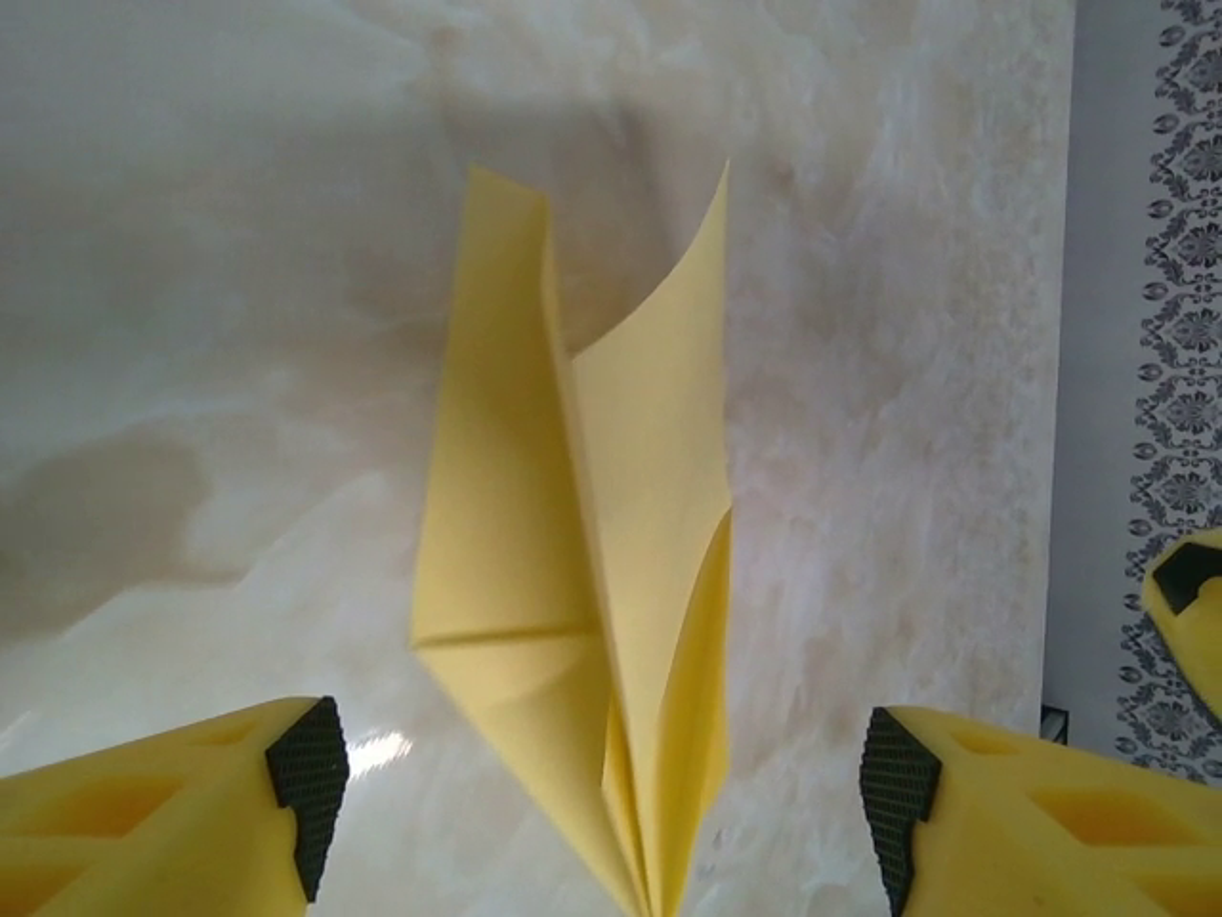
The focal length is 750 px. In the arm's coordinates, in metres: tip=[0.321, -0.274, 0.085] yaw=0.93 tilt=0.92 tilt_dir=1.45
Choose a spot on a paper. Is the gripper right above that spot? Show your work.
Paper: pixel (569, 612)
Where the gripper would land: (323, 634)
Error right in the picture ≈ 0.065 m
Error up in the picture ≈ -0.007 m (measured in the arm's xy plane; from this camera angle, the point appears above the landing spot)
Picture right, in the arm's axes = (cos(yaw), sin(yaw)) = (cos(0.93), sin(0.93)) = (0.598, 0.802)
Picture up, in the arm's axes = (-sin(yaw), cos(yaw)) = (-0.802, 0.598)
Move = error right · picture right + error up · picture up = 0.065 · (0.598, 0.802) + (-0.007) · (-0.802, 0.598) = (0.044, 0.048) m
Goal = tip + move = (0.321, -0.274) + (0.044, 0.048) = (0.365, -0.226) m
Distance to move = √(0.044² + 0.048²) = 0.065 m
Lined up (within 0.02 m)? 0.065 ≥ 0.02, so no
